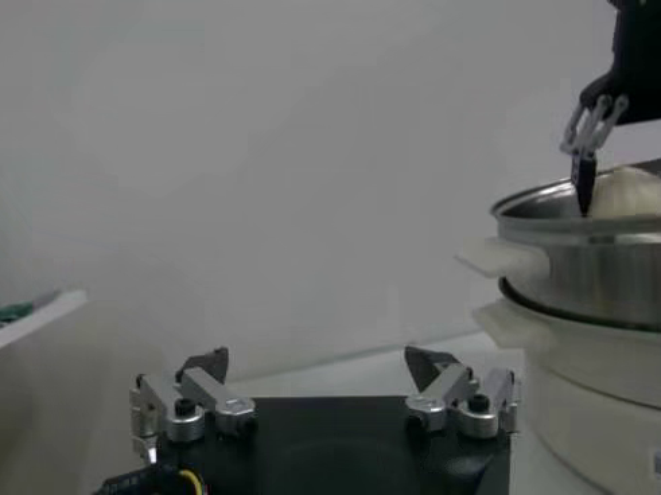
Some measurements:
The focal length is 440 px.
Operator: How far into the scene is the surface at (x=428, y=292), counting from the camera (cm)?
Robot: 70.0cm
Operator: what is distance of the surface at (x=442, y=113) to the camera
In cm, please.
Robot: 65.4cm
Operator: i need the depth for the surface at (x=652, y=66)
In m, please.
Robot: 0.378m
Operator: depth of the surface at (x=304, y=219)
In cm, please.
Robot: 67.0cm
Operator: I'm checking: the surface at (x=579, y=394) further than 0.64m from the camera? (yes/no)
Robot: no
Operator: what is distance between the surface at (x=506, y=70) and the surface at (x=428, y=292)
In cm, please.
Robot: 33.9cm
